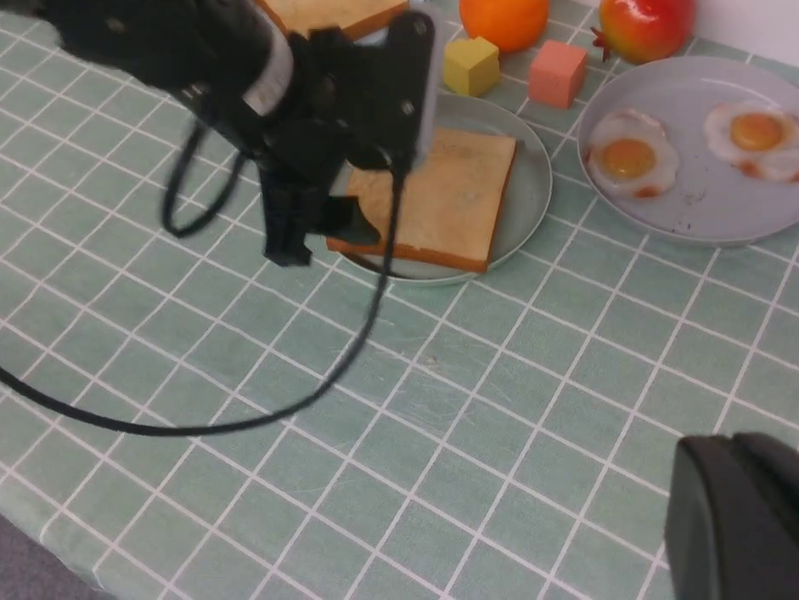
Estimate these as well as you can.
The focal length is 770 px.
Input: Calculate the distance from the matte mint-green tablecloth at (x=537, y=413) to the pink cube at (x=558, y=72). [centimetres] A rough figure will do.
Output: 29 centimetres.
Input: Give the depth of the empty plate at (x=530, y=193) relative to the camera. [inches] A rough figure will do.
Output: 23 inches.
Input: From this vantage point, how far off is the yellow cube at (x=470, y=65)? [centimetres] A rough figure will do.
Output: 63 centimetres.
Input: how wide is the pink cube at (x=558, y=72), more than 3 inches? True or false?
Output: False.
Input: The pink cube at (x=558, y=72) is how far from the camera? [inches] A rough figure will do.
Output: 24 inches.
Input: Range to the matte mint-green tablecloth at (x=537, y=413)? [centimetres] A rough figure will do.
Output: 50 centimetres.
